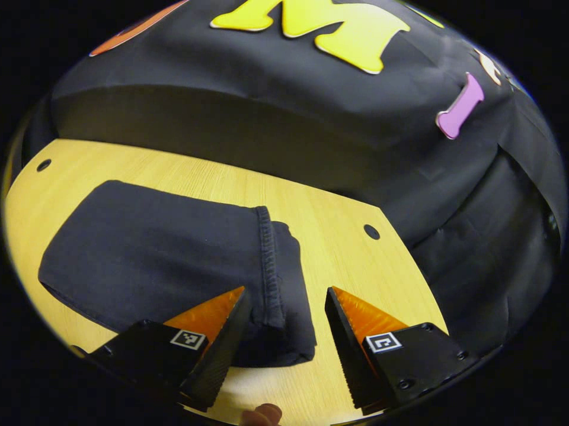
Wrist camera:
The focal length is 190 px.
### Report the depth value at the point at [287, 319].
About 0.183 m

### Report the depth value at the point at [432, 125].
About 0.319 m

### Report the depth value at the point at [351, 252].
About 0.346 m

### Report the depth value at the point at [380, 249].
About 0.398 m

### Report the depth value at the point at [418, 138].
About 0.356 m

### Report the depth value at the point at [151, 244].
About 0.182 m

